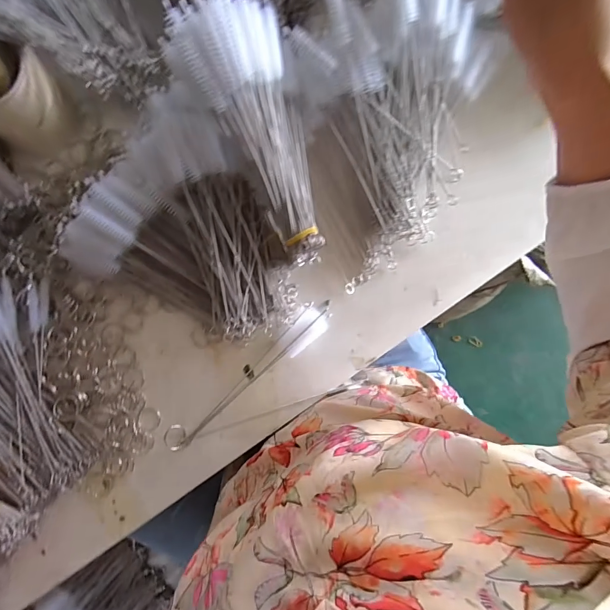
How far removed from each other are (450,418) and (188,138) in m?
0.343

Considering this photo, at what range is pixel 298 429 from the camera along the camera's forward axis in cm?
33.3

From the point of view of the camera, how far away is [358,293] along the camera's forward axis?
393 millimetres

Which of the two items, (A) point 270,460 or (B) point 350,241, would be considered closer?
(A) point 270,460

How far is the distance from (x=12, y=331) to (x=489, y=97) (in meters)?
0.540

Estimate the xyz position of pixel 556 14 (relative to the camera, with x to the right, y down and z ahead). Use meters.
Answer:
(0.134, -0.154, 0.230)

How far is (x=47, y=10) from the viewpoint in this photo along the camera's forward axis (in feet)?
1.018

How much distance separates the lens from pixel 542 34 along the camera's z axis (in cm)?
23.6

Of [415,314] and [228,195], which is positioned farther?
[415,314]

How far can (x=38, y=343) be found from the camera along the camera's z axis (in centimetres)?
33.1

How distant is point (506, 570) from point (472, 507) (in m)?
0.030

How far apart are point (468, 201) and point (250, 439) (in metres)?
0.349

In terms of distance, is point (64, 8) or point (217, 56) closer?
point (217, 56)

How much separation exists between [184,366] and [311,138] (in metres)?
0.274

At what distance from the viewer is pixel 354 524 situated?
0.192m

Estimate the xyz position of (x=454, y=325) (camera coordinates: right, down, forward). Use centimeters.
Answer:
(46.5, 7.4, 118.3)

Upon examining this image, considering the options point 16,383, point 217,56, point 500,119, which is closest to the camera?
point 217,56

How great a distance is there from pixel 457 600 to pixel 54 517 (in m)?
0.393

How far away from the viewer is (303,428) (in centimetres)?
33.2

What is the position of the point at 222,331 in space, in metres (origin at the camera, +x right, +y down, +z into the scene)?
(-0.083, 0.028, 0.341)

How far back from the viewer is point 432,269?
40.2 centimetres

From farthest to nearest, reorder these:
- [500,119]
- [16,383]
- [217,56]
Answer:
[500,119], [16,383], [217,56]

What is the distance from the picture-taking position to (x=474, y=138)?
1.363ft
